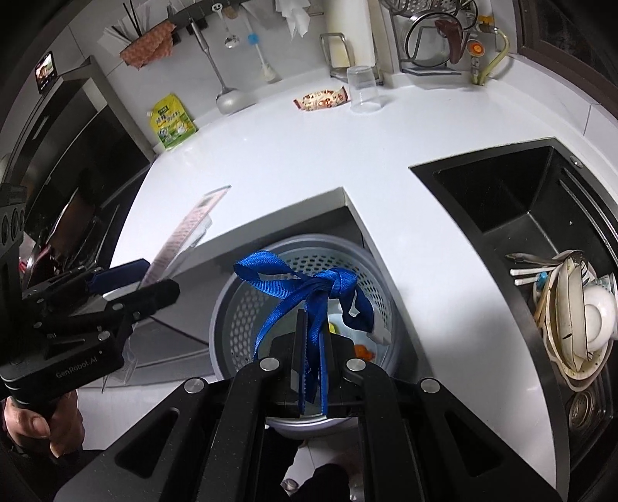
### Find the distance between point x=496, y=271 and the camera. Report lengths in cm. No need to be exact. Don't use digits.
eighteen centimetres

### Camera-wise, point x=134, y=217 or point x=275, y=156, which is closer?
point x=275, y=156

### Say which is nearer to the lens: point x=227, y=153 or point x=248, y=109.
point x=227, y=153

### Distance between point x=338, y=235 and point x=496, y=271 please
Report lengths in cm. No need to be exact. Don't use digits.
twenty-five centimetres

